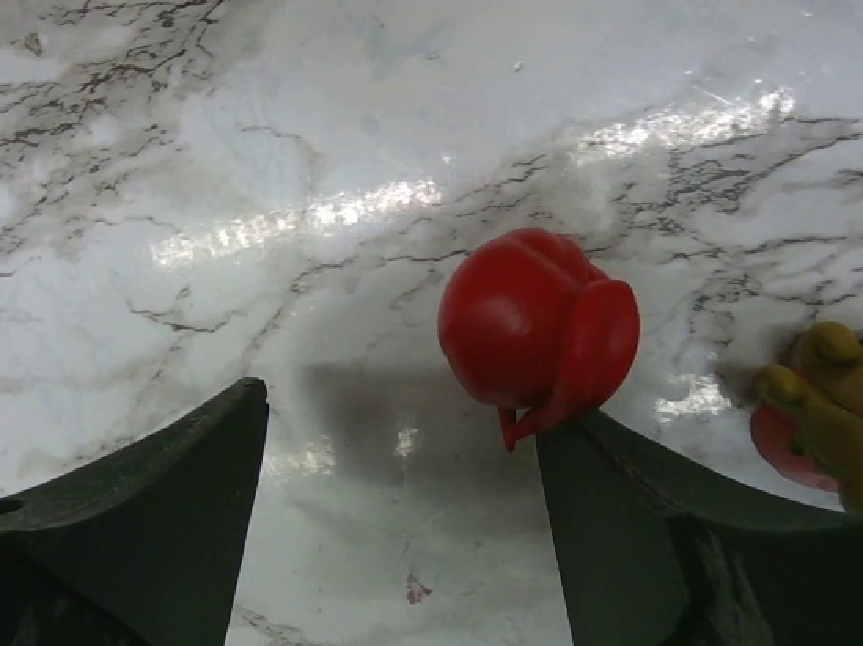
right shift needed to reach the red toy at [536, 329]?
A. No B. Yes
B.
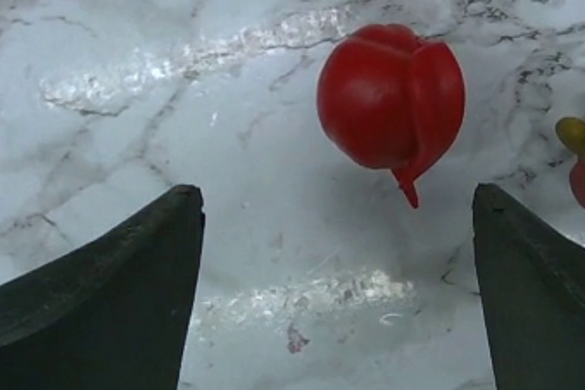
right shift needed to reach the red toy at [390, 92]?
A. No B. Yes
B.
